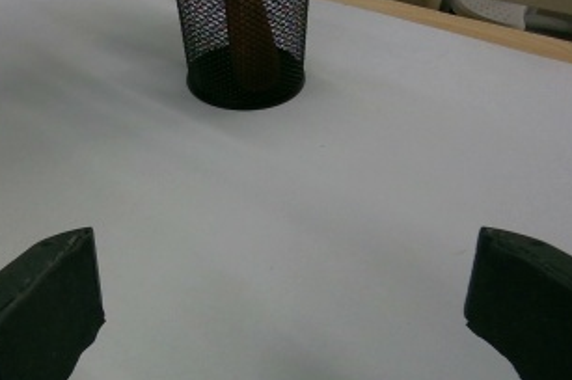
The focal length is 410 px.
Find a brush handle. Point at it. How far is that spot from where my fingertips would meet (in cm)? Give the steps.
Where the fingertips would meet: at (279, 241), depth ~ 11.2 cm
Brush handle: at (252, 43), depth ~ 23.4 cm
Forward = object depth - fingertip depth = 23.4 - 11.2 = 12.2 cm
Right of the fingertips ~ -0.6 cm
Down from the fingertips ~ -10.7 cm
Distance = sqrt(forward**2 + right**2 + down**2) = sqrt(12.2**2 + (-0.6)**2 + (-10.7)**2) = 16.2 cm
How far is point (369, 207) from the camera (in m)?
0.202
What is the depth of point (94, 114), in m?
0.263
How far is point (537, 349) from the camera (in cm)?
7.3
